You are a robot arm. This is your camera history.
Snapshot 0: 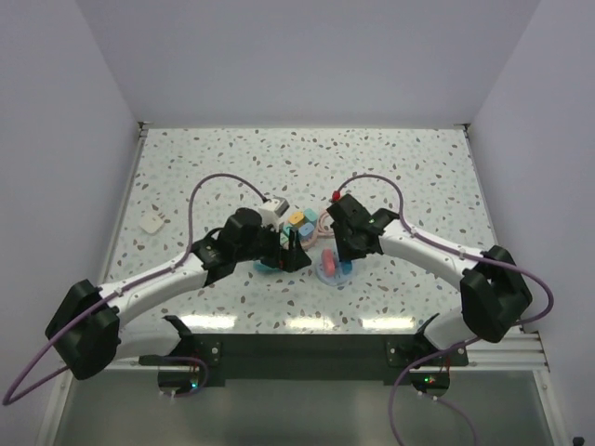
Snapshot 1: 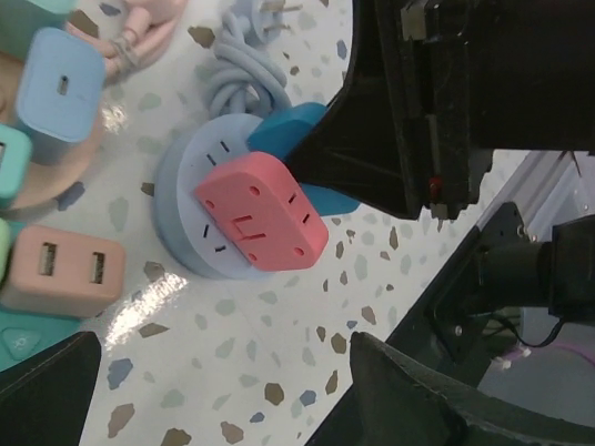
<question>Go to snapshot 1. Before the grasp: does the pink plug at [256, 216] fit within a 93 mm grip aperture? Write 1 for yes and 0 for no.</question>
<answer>1</answer>
